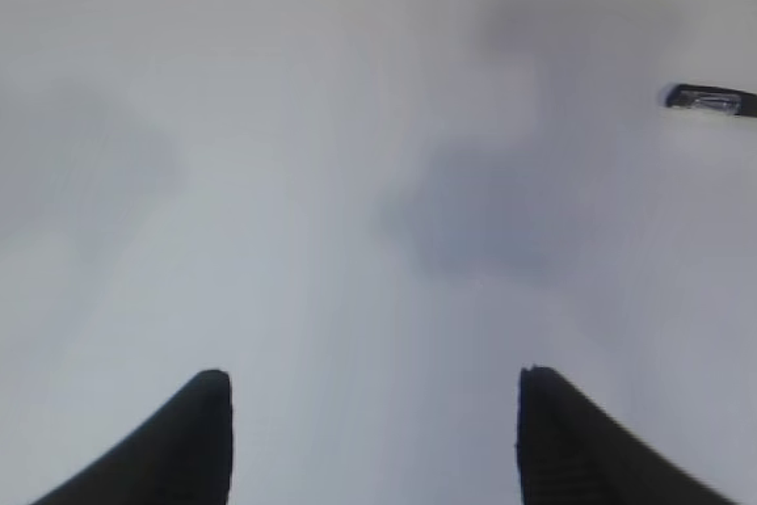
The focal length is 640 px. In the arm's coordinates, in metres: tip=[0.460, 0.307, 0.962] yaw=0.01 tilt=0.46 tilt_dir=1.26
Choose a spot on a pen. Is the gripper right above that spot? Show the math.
Pen: at (722, 101)
Going straight down, the gripper lands at: (311, 335)
Error right in the picture ≈ 0.209 m
Error up in the picture ≈ 0.120 m
Picture right, in the arm's axes = (cos(yaw), sin(yaw)) = (cos(0.01), sin(0.01)) = (1.000, 0.010)
Picture up, in the arm's axes = (-sin(yaw), cos(yaw)) = (-0.010, 1.000)
Move = error right · picture right + error up · picture up = 0.209 · (1.000, 0.010) + 0.120 · (-0.010, 1.000) = (0.208, 0.122) m
New position = tip + move = (0.460, 0.307) + (0.208, 0.122) = (0.668, 0.429) m
Distance to move = √(0.208² + 0.122²) = 0.241 m
Lined up (within 0.02 m)? 0.241 ≥ 0.02, so no
